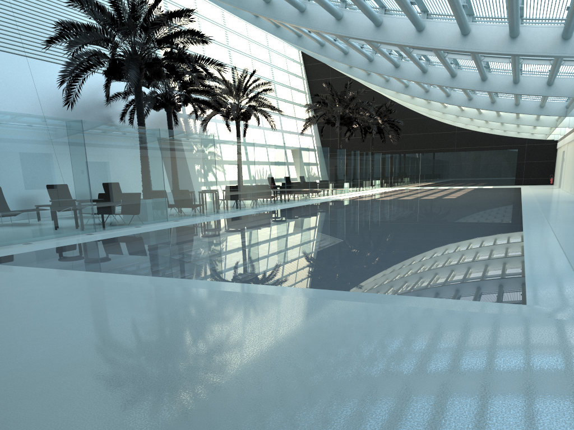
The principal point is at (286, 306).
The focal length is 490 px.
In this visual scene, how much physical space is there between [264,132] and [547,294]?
31.5m

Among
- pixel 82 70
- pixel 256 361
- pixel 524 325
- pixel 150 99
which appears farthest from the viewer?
pixel 150 99

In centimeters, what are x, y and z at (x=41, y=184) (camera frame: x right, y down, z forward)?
(-538, -266, 1069)

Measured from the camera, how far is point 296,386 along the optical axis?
3.01 metres

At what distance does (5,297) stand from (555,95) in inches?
632

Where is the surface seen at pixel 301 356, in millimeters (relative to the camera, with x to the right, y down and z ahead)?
(103, 364, 3513)

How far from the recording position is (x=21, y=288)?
5.99 meters

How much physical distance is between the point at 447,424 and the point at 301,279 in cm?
394

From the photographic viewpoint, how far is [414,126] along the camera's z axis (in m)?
39.9

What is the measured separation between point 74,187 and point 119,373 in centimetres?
965

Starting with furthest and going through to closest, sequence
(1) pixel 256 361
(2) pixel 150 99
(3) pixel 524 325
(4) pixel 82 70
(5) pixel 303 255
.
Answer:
(2) pixel 150 99 > (4) pixel 82 70 > (5) pixel 303 255 > (3) pixel 524 325 > (1) pixel 256 361

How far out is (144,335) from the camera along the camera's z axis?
13.4 feet

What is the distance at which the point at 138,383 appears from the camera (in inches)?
123

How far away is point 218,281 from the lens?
632 cm

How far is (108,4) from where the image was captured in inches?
864

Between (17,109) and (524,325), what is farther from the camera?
(17,109)

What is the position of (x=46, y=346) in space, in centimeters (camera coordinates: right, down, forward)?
(-190, 32, 387)

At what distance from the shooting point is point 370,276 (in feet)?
20.9

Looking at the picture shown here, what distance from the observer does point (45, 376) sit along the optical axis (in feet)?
10.7

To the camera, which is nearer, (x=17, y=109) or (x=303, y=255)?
(x=303, y=255)

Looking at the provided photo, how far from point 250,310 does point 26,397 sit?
2223mm

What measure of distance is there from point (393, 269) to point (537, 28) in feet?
22.3

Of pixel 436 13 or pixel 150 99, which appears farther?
pixel 150 99
